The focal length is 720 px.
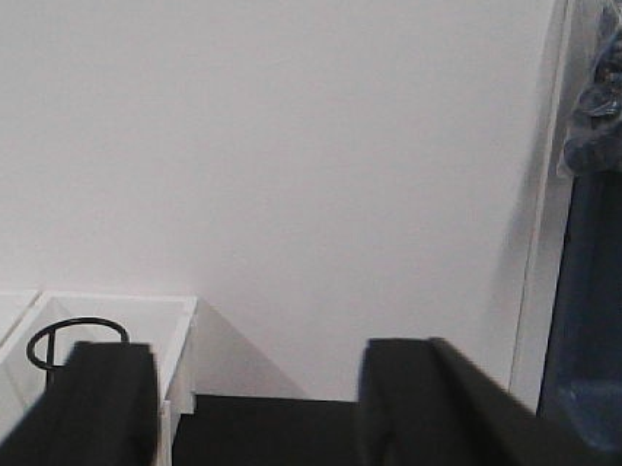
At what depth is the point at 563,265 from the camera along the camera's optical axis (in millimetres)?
687

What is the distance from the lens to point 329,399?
766 mm

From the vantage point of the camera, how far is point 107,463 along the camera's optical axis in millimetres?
84

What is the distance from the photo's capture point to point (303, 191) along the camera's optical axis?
2.242 feet

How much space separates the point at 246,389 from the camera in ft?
2.505

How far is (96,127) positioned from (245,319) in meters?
0.242

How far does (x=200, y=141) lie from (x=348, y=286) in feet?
0.670

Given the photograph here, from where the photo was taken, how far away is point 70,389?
0.097m

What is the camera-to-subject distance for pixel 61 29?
62.6cm

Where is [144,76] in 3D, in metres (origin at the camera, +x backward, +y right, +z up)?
(-0.642, -0.151, 0.143)

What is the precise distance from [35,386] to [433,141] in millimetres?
428

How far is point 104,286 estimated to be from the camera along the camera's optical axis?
0.720 metres

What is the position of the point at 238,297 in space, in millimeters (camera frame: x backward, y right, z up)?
(-725, -73, -65)

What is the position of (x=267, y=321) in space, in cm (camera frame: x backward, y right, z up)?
(-73.5, -4.4, -9.0)

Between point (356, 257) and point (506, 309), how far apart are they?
6.13 inches

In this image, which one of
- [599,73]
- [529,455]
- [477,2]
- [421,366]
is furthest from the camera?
[477,2]

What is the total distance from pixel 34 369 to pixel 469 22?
49.9 centimetres

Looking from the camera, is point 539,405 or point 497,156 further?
point 539,405

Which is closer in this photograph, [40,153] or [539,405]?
[40,153]

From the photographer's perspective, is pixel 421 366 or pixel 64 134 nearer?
pixel 421 366

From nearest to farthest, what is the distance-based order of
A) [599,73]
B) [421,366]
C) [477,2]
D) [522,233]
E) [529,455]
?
1. [529,455]
2. [421,366]
3. [599,73]
4. [477,2]
5. [522,233]

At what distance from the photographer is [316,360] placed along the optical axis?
2.468 ft

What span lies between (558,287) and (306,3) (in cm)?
35.0
